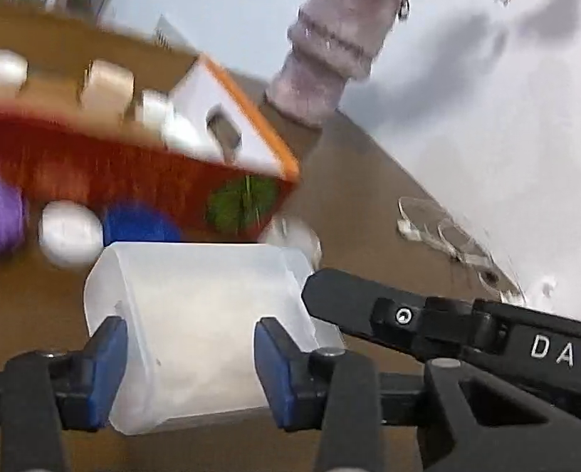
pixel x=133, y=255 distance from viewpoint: 15.8 centimeters
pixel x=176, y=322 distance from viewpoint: 15.0 centimeters
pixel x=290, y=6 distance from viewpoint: 111.1 centimeters
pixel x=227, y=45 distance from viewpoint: 127.3 centimeters
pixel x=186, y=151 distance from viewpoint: 32.2 centimeters
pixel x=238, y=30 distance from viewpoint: 124.6 centimeters
